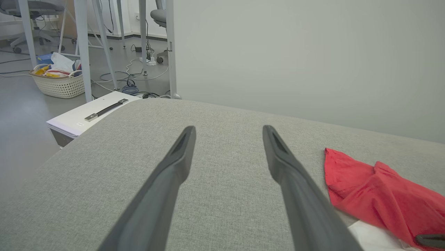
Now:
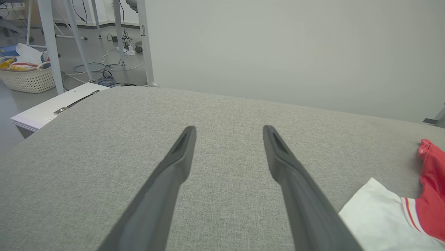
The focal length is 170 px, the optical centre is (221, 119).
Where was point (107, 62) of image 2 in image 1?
[130, 71]
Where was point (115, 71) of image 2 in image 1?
[138, 81]
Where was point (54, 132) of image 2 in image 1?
[95, 139]
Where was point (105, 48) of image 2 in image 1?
[129, 58]
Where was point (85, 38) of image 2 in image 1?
[110, 48]
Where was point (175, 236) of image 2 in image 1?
[208, 242]
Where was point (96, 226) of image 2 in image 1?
hidden
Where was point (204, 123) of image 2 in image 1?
[229, 136]
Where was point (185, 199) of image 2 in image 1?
[216, 208]
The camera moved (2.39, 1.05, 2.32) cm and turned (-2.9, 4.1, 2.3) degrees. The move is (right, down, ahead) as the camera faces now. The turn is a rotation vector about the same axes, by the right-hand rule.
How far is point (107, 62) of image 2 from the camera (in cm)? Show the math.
Match in image 1: (130, 71)
Lens distortion: small
Corrected for the turn = (130, 71) rotated by (2.9, -4.1, -2.3) degrees = (110, 63)
Shift in x = 110 - 107 = 3 px, too small to triangulate
Depth ≈ 148.7 cm
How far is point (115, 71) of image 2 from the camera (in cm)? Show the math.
Match in image 1: (138, 81)
Lens distortion: small
Corrected for the turn = (138, 81) rotated by (2.9, -4.1, -2.3) degrees = (119, 74)
Shift in x = 119 - 115 = 4 px, too small to triangulate
Depth ≈ 135.1 cm
